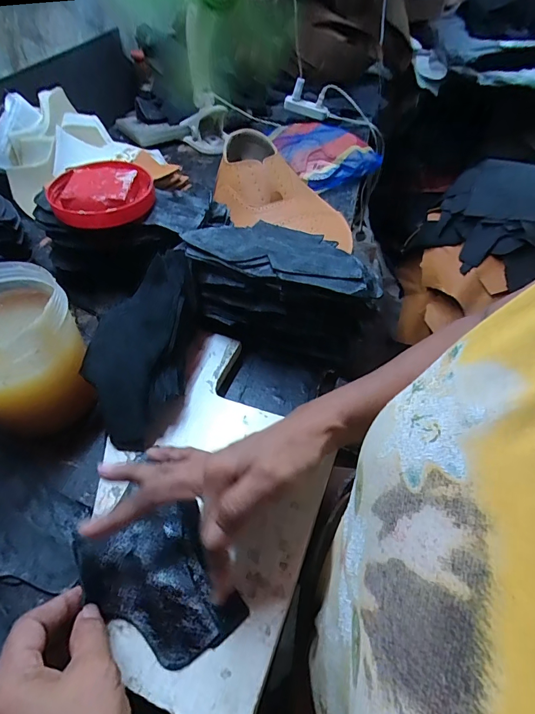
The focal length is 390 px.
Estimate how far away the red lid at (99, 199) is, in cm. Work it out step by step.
Endpoints: (50, 207), (154, 184)
Real span: about 12.7 cm
Span in pixels = sqrt((154 - 50)^2 + (207 - 184)^2) = 107 px
Distance = focal length * real span / span in pixels = 390 * 12.7 / 107 = 46.3 cm
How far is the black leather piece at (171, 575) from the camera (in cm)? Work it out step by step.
Endpoints: (132, 519), (199, 656)
Real span: about 10.8 cm
Span in pixels = sqrt((199 - 132)^2 + (656 - 519)^2) = 153 px
Distance = focal length * real span / span in pixels = 390 * 10.8 / 153 = 27.5 cm
